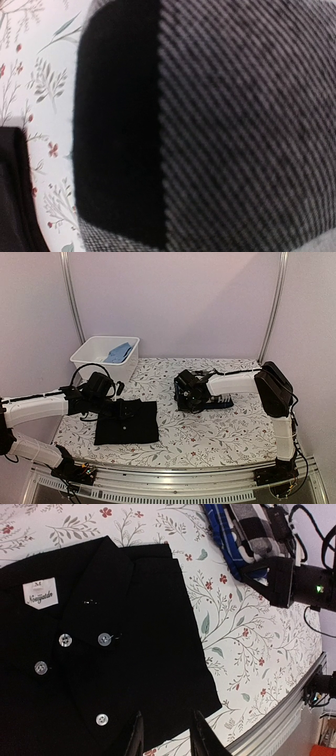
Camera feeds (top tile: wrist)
Q: camera to the spot at <38, 195> distance pls
Reply in plain English.
A: Looks like 0.122 m.
Q: What distance separates the spot at <67, 203> from the spot at <66, 41>? Reply in plain English.
A: Looks like 0.125 m.
Q: Please verify whether the lens is less than 0.054 m from the spot at <17, 88>. Write 1 for yes and 0 for no.
A: 0
Q: i need the depth for the spot at <67, 203>
Reply in plain English.
A: I'd estimate 0.114 m.
Q: Need depth of the spot at <66, 41> from the camera. Reply in plain English.
A: Somewhere near 0.111 m.
Q: How far back from the lens is the spot at <36, 126>? Reply in plain English.
A: Around 0.119 m.
Q: What depth does the camera see the spot at <45, 185> at? Reply in plain English.
A: About 0.119 m from the camera.
